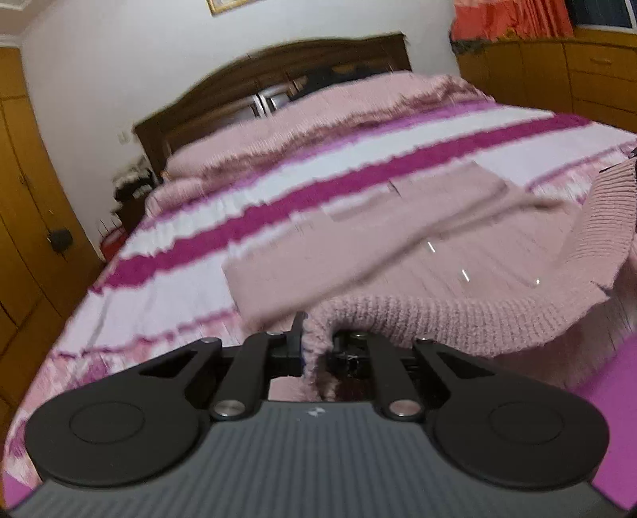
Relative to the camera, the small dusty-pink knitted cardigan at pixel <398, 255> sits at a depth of 14.2 inches.
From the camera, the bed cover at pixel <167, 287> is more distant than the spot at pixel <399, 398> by 17.4 inches.
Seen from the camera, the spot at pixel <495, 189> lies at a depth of 16.2 inches.
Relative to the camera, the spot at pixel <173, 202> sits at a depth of 42.9 inches.
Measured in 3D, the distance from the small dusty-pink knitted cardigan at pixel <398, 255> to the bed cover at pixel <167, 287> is 16.2 inches.
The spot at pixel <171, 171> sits 56.0 inches from the camera.
